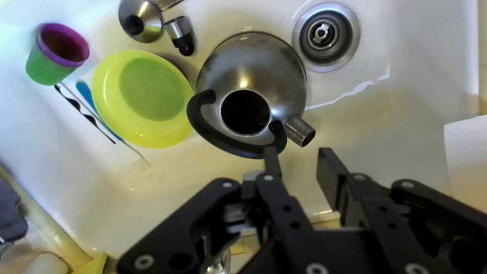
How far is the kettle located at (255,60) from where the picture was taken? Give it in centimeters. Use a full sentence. The distance from the camera to the kettle located at (255,60) is 39.7 cm.
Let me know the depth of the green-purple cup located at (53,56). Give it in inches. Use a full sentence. The green-purple cup located at (53,56) sits 17.9 in from the camera.
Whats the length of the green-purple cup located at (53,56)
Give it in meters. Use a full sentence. Measured end to end, the green-purple cup located at (53,56) is approximately 0.110 m.
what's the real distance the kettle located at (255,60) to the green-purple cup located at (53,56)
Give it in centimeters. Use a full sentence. A straight line from the kettle located at (255,60) to the green-purple cup located at (53,56) would be 33.1 cm long.
